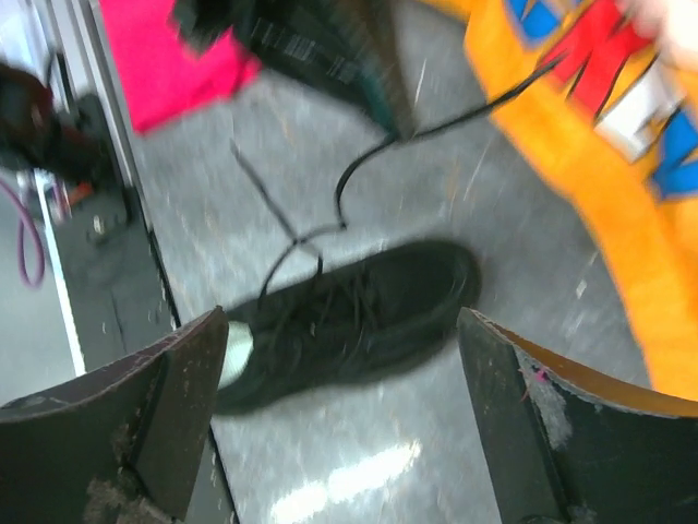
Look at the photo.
**Question:** I'm wondering how far the surface at (213, 78) is from the surface at (274, 201). Answer in cm. Number only.
**Answer:** 15.8

**Question:** the surface at (460, 204) vs the surface at (587, 437), which is further away
**Answer:** surface at (460, 204)

**Question:** Under 82 cm from the camera, the surface at (213, 78)? Yes or no?
**Answer:** yes

